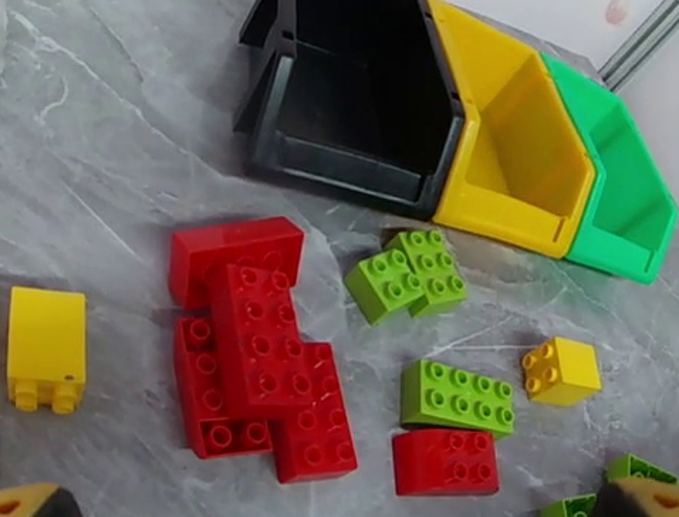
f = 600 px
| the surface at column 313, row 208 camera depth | 357 mm |
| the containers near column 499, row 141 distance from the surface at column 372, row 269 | 226 mm |
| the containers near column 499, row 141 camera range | 485 mm |
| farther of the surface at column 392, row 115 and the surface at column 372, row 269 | the surface at column 392, row 115 |
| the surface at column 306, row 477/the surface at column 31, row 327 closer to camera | the surface at column 31, row 327 |
